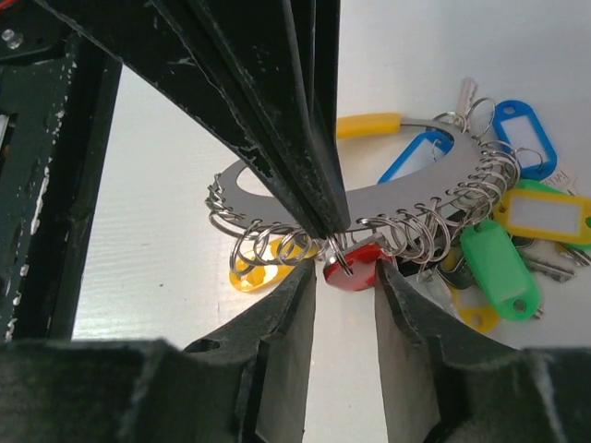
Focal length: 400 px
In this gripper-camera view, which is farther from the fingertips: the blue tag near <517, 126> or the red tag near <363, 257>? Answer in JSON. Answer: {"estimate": "blue tag"}
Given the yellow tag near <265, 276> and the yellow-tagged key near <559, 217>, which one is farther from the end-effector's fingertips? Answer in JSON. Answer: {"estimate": "yellow-tagged key"}
